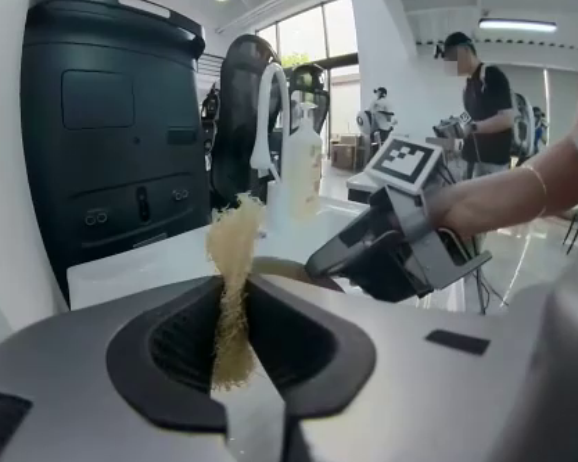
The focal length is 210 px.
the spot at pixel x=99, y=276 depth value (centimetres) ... 25.3
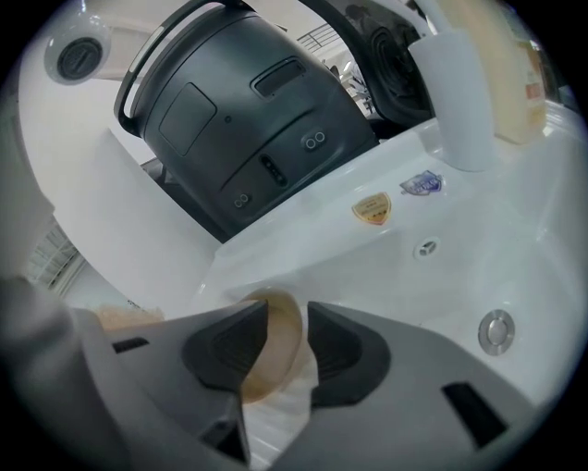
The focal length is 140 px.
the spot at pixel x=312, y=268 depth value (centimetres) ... 14.4
